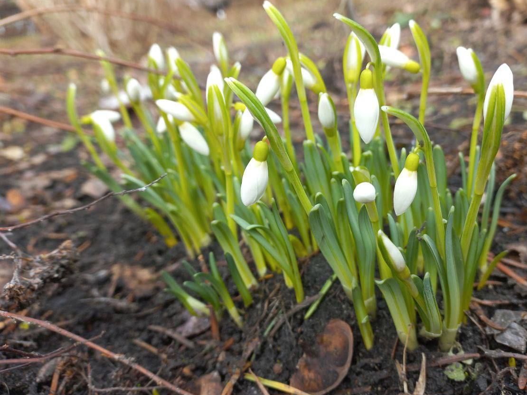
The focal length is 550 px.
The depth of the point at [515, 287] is 24.4 centimeters.
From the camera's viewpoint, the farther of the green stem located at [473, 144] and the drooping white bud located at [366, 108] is the green stem.
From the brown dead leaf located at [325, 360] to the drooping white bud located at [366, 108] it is 10.9 centimeters.
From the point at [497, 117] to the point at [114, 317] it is 21.7 centimeters.
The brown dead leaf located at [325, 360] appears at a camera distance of 22.9 centimeters.
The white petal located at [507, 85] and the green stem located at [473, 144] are 4.9 centimeters apart.
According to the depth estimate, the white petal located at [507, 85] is 18.2 centimeters from the camera.
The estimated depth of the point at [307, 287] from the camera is 25.5 centimeters.
